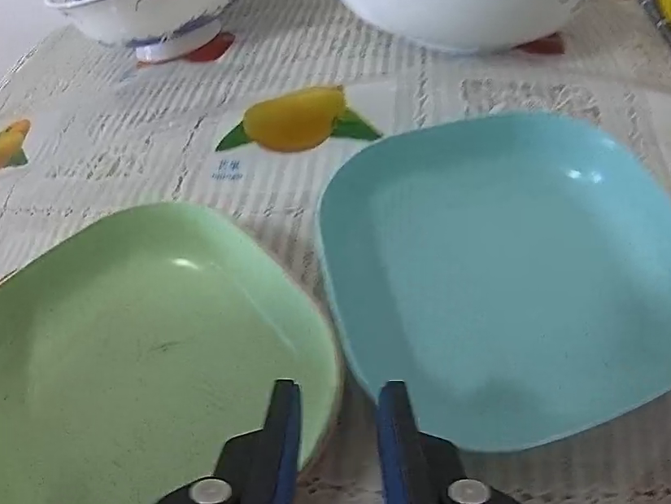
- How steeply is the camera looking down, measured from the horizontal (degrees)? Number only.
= 51
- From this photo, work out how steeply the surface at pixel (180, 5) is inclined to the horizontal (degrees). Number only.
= 67
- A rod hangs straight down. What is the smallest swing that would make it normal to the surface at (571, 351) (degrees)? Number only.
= 4
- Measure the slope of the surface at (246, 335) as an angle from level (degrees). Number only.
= 10
